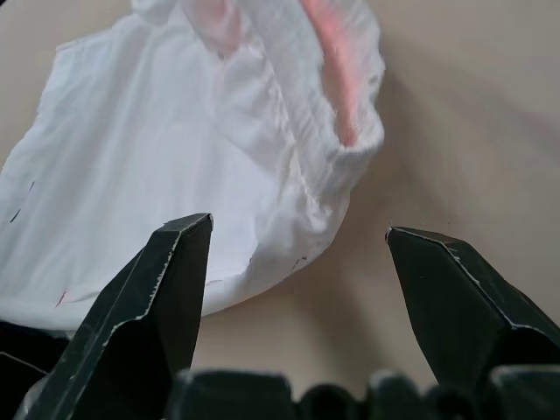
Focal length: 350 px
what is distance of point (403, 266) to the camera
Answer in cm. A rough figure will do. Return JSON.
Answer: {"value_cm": 9}
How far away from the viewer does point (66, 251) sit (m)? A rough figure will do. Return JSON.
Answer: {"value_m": 0.21}
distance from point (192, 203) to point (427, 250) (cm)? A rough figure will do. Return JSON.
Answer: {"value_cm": 13}
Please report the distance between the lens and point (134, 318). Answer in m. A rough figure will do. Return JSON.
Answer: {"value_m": 0.06}
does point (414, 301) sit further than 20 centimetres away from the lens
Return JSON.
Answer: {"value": false}
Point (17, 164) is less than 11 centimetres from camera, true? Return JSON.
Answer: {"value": false}
